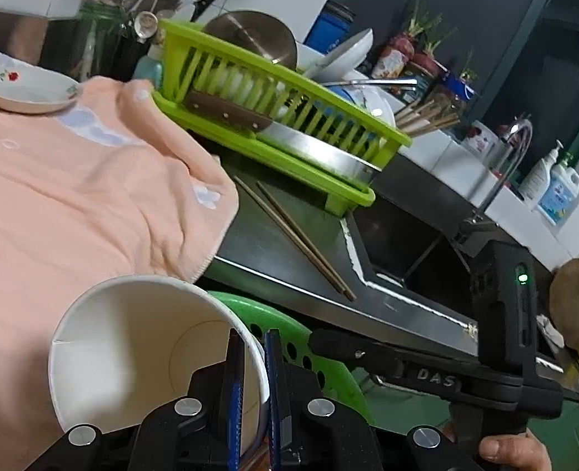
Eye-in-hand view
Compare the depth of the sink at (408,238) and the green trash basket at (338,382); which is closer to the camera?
the green trash basket
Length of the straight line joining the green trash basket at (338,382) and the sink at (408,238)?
67 centimeters
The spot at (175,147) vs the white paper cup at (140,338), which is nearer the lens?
the white paper cup at (140,338)
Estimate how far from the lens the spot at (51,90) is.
42 centimeters
